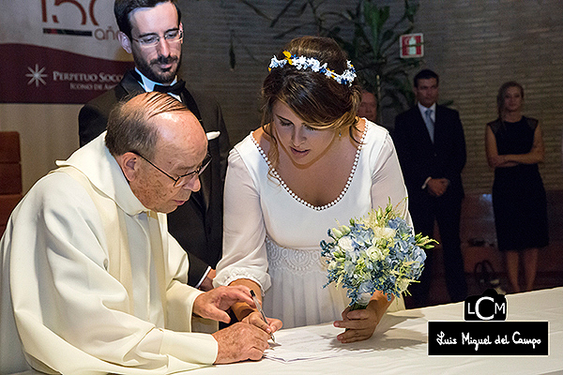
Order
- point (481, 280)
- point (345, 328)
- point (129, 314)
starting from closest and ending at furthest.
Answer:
point (129, 314) < point (345, 328) < point (481, 280)

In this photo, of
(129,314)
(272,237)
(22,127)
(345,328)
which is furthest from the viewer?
(22,127)

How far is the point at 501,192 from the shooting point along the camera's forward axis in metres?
6.69

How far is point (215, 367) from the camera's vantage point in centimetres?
206

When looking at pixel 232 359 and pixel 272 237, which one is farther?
pixel 272 237

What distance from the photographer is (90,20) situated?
6.09 meters

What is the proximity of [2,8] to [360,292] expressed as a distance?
5.00 m

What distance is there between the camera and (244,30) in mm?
8656

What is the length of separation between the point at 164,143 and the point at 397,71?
610 centimetres

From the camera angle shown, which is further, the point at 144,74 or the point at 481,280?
the point at 481,280

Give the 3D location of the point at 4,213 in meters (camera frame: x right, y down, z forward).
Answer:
(-2.39, 0.22, 5.58)

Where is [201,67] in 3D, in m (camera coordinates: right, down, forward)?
(-1.05, -1.58, 8.45)

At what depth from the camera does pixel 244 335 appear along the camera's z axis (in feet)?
7.07

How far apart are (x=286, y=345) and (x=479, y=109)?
7265mm

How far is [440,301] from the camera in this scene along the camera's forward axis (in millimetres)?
7023

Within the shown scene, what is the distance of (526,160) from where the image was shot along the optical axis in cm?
644

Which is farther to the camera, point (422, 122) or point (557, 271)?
point (557, 271)

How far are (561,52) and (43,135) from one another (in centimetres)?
651

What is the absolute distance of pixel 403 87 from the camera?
7.95 m

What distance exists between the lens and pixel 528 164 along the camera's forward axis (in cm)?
648

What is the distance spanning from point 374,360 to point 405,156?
440 centimetres

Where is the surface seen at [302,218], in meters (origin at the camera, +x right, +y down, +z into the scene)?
(0.10, 0.14, 2.92)

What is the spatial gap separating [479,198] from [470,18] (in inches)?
96.9
